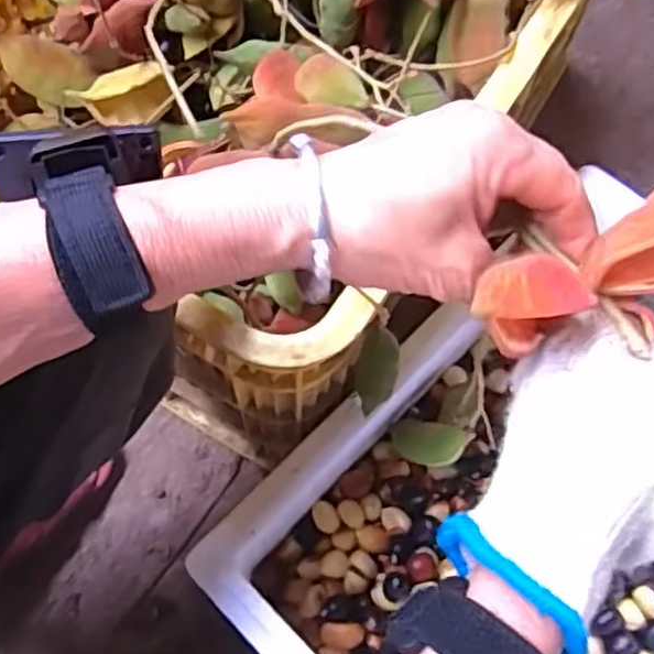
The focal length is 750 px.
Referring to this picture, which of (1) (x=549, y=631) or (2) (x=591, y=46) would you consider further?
(2) (x=591, y=46)

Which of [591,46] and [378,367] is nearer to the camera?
[378,367]

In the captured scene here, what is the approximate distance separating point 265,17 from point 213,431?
1.150 ft

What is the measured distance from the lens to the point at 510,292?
25.1 cm

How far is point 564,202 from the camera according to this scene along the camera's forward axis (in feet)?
0.925

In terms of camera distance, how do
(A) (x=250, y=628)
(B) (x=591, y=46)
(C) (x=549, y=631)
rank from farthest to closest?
(B) (x=591, y=46) → (A) (x=250, y=628) → (C) (x=549, y=631)

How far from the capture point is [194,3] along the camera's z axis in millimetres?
510

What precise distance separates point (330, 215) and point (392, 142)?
3.9 centimetres

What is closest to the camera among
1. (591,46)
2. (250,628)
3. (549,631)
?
(549,631)

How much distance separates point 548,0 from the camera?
1.589ft

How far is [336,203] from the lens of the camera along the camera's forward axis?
0.263m

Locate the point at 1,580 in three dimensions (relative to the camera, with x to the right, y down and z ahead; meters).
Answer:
(-0.281, 0.219, 0.623)

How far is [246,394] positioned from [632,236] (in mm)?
295

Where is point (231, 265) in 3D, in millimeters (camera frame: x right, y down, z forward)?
(-35, -22, 267)

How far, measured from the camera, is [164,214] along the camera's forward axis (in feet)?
0.826

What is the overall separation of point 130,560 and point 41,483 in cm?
32.2

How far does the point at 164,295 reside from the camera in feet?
0.903

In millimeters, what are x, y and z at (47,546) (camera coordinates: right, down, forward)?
(-247, 193, 639)

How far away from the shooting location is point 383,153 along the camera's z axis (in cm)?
27.2

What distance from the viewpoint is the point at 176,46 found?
538mm

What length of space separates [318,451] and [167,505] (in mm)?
215

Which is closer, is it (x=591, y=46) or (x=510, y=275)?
(x=510, y=275)

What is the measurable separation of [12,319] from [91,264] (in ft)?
0.120
